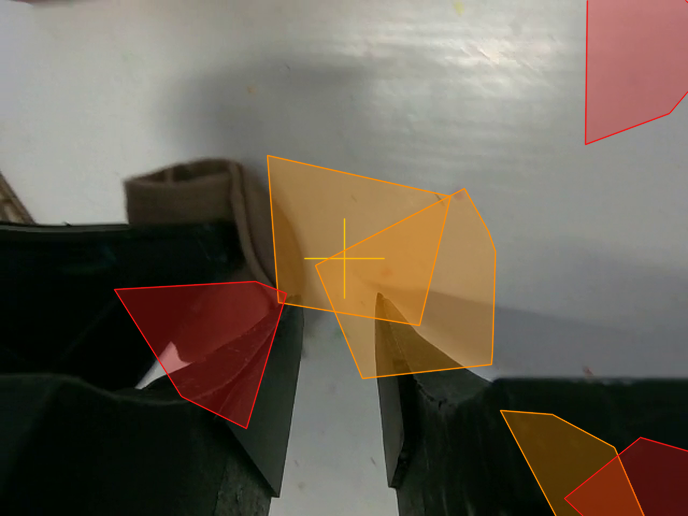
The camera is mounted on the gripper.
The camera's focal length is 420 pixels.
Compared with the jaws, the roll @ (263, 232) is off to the left.
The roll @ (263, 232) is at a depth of 7 inches.
